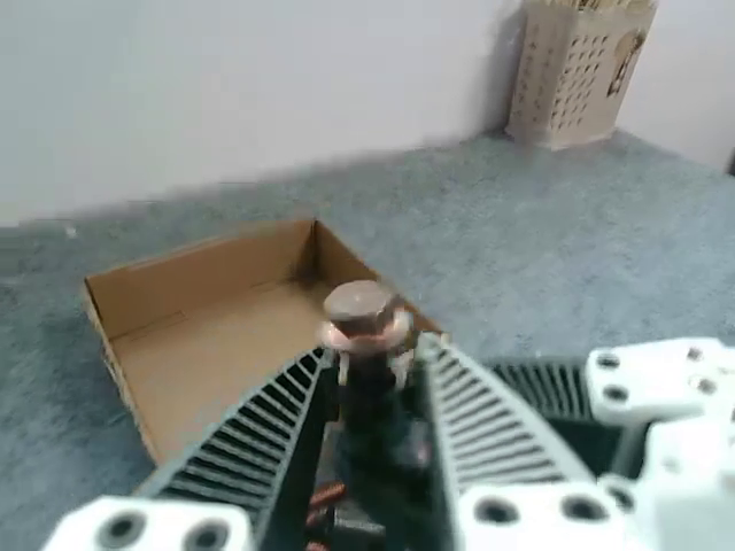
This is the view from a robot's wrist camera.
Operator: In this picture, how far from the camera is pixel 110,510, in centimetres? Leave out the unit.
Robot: 7.4
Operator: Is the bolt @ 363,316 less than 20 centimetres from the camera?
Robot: yes
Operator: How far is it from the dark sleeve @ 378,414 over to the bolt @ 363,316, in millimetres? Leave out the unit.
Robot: 26
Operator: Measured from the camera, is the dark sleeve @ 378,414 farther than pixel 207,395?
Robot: no
